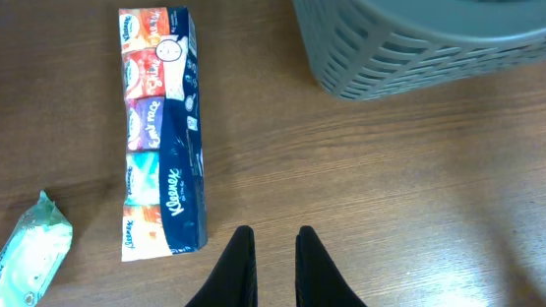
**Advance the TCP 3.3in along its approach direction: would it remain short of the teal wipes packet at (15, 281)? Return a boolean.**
true

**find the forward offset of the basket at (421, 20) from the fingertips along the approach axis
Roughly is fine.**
5cm

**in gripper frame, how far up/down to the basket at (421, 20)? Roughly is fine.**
up: 6cm

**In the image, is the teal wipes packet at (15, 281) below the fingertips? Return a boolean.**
true

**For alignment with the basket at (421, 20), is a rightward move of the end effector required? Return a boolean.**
true

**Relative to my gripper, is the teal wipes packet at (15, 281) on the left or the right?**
left

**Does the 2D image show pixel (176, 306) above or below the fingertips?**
below

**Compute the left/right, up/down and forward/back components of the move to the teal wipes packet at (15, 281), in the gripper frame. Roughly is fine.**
left: 27cm; down: 20cm; forward: 14cm

